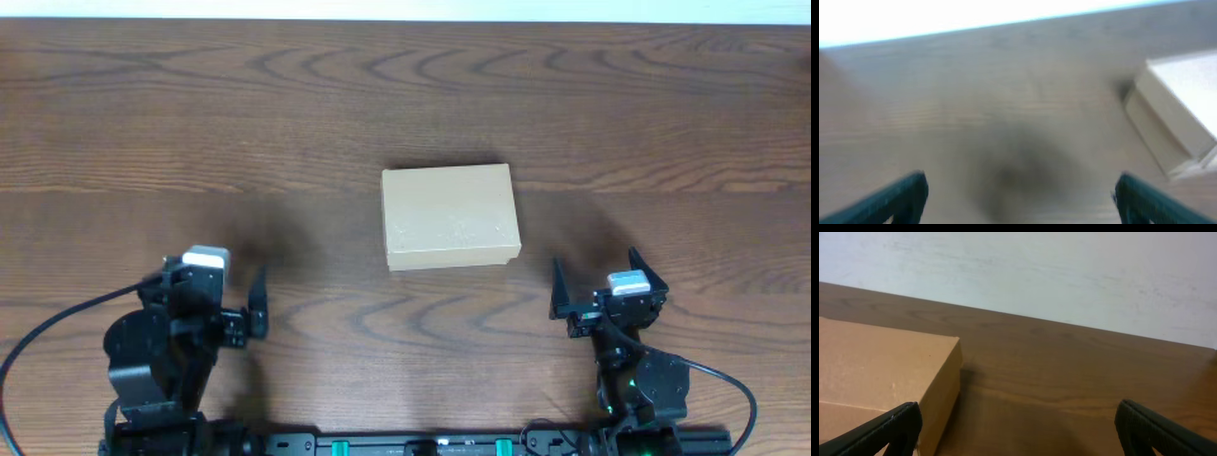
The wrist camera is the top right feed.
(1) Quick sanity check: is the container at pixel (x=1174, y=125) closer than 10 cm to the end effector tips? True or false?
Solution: False
